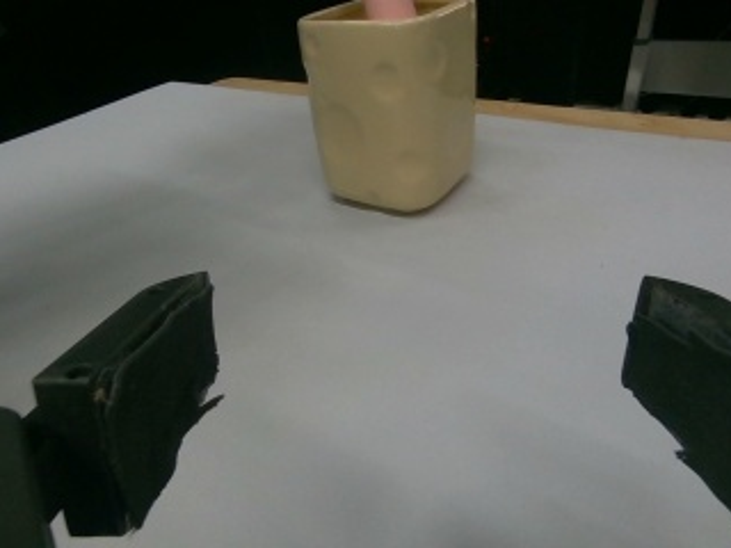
Input: i need the depth for the pale sheet at (115, 229)
Report lengths in cm. Use a full sentence.
Output: In camera coordinates, the pale sheet at (115, 229) has a depth of 33.6 cm.
Input: does pixel (528, 135) sit closer to the lens than pixel (526, 396) does
Output: no
Input: is pixel (645, 129) closer than 19 cm to the camera
Output: no
Input: How far do you reckon the pale sheet at (115, 229) is from pixel (357, 179)? Report lengths in cm. Tell me briefly.
Output: Straight-line distance, the pale sheet at (115, 229) to pixel (357, 179): 17.0 cm.
Input: Tell me how far it is between pixel (645, 129) and pixel (624, 391). Report lengths in cm. Use a full sentence.
Output: The distance from pixel (645, 129) to pixel (624, 391) is 32.0 cm.
